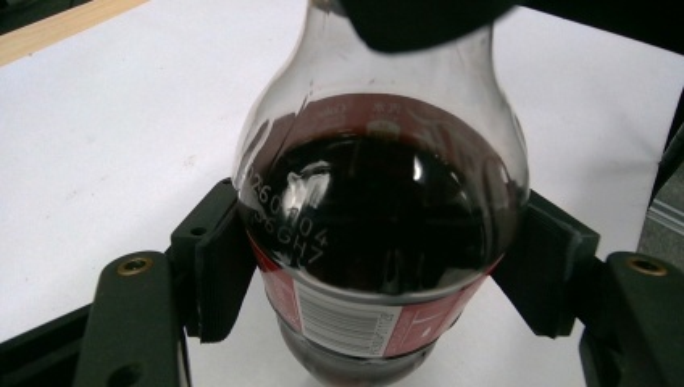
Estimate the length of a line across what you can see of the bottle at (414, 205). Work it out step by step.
Physical span ≈ 6.5 cm
Endpoints: (235, 176), (516, 223)
Apparent span = sqrt((516 - 235)^2 + (223 - 176)^2) = 285 px
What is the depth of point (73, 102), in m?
0.285
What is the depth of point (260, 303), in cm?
19.5
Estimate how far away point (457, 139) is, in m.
0.070
